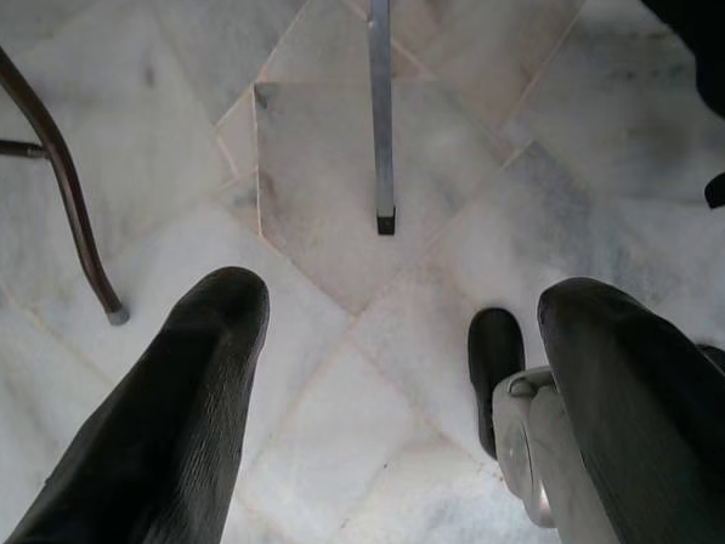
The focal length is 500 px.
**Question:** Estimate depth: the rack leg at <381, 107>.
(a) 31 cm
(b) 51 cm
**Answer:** (b) 51 cm

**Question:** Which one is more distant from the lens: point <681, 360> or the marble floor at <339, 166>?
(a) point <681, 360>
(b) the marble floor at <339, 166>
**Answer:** (b) the marble floor at <339, 166>

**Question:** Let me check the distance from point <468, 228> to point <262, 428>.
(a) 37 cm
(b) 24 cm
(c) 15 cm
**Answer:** (a) 37 cm

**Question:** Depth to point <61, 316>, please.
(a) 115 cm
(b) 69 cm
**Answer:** (b) 69 cm

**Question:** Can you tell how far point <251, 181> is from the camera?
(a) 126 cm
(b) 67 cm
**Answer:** (b) 67 cm

